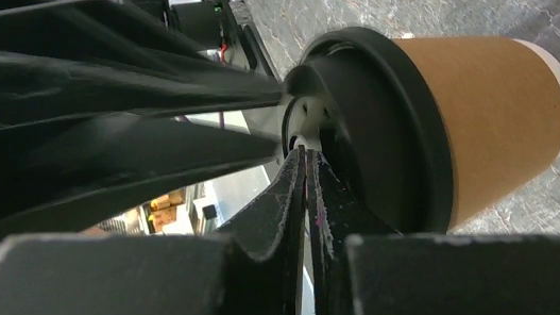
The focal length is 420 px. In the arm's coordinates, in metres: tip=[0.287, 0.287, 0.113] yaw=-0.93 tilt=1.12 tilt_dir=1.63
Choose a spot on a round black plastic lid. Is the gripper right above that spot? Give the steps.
Round black plastic lid: at (394, 127)
Where the gripper would land: (499, 105)
Error right in the picture: about 0.035 m (measured in the arm's xy plane; from this camera angle, the point appears left of the landing spot)
Error up in the picture: about 0.023 m (measured in the arm's xy plane; from this camera angle, the point appears below the landing spot)
Picture right, in the arm's axes = (cos(yaw), sin(yaw)) = (cos(-0.93), sin(-0.93)) = (0.598, -0.802)
Picture up, in the arm's axes = (-sin(yaw), cos(yaw)) = (0.802, 0.598)
Move = error right * picture right + error up * picture up = 0.035 * (0.598, -0.802) + 0.023 * (0.802, 0.598) = (0.039, -0.014) m
Goal = tip + move = (0.287, 0.287) + (0.039, -0.014) = (0.326, 0.273) m
Distance to move = sqrt(0.039^2 + (-0.014)^2) = 0.041 m
Lined up (within 0.02 m)? 0.041 >= 0.02, so no
